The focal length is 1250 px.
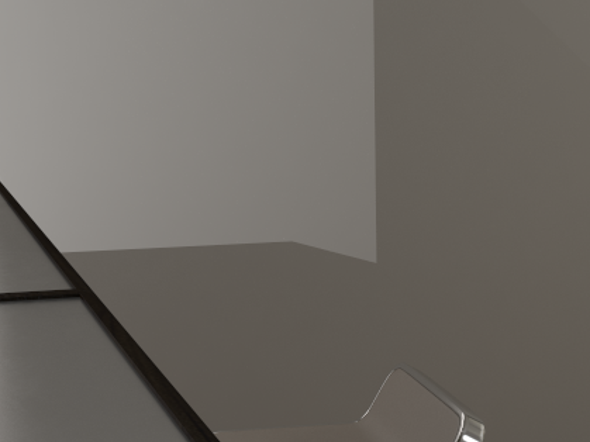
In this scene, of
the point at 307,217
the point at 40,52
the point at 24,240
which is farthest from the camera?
the point at 307,217

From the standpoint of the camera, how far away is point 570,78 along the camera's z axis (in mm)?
3742

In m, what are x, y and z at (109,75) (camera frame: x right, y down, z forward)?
(-0.49, -0.39, 3.34)

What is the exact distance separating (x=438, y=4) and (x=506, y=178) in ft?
1.81

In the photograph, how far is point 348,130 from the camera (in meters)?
3.55

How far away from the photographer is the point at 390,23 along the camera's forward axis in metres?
3.55

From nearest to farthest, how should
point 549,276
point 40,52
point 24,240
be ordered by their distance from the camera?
point 24,240 < point 40,52 < point 549,276

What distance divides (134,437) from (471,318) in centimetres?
296

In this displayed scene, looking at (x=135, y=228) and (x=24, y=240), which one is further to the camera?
(x=135, y=228)

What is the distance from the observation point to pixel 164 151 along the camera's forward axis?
340 cm

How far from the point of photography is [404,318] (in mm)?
3673

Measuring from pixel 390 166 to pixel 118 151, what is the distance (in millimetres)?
786

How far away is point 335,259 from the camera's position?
3588 mm

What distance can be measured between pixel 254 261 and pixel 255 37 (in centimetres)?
62

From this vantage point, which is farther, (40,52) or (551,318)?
(551,318)

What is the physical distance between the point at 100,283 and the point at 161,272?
169 millimetres

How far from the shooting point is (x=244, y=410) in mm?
3558

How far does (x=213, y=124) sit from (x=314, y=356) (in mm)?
734

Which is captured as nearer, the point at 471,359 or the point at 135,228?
the point at 135,228

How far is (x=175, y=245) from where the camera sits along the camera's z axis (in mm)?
3443

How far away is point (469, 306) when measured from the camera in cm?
373

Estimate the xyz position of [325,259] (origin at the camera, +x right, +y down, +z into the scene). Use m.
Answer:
(0.09, 0.11, 3.58)

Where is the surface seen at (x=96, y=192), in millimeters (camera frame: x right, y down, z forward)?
(-533, -77, 3361)
